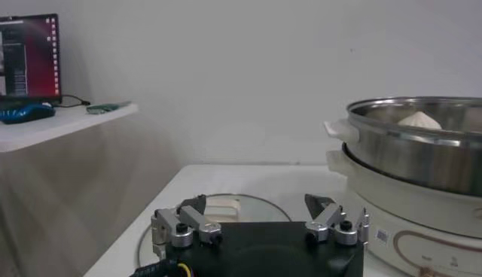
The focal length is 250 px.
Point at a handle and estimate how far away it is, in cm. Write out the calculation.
Pixel: (342, 131)
Opposite edges: (326, 130), (358, 130)
Apparent size = 358 - 326 = 32 px
Physical size ≈ 4.7 cm
Distance from the camera = focal length · physical size / apparent size = 250 · 4.7 / 32 = 36.7 cm
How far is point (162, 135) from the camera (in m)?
0.792
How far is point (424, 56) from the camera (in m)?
0.625
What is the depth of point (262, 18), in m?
0.647
